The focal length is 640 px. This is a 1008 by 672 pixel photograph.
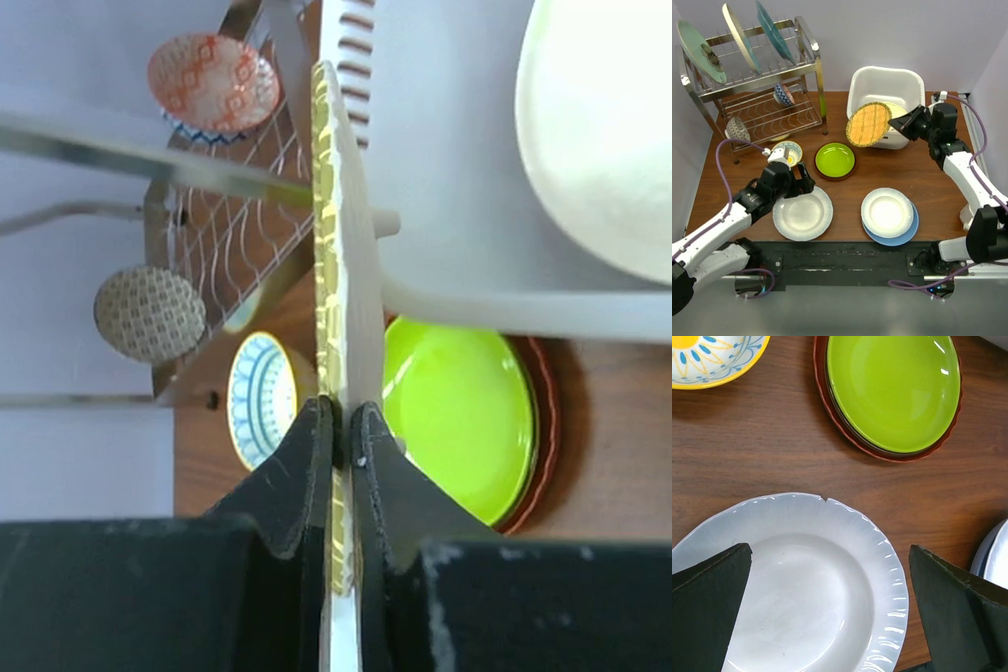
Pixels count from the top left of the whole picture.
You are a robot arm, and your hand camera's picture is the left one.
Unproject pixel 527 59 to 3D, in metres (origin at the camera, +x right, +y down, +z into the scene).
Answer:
(0.097, -0.140, 0.315)

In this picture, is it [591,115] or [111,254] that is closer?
[591,115]

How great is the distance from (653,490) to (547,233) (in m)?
0.143

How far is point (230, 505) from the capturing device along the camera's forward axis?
3.43 inches

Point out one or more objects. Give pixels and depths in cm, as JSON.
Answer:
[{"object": "bin", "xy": [628, 313], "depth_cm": 20.0}]

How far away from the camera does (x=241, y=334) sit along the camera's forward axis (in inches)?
23.29

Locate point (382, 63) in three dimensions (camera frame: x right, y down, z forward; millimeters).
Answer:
(23, -136, 315)

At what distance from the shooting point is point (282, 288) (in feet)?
1.712

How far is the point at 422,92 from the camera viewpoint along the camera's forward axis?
0.325 meters

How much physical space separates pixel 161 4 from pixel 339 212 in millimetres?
608

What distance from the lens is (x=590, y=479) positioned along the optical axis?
1.142ft

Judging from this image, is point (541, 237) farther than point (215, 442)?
No

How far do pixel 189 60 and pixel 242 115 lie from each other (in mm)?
73

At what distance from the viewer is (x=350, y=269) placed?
139 millimetres

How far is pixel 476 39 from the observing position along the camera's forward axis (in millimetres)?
337

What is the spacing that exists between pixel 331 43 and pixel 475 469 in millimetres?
261

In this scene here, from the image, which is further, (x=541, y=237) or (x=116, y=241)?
(x=116, y=241)

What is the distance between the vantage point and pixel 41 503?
77.2cm
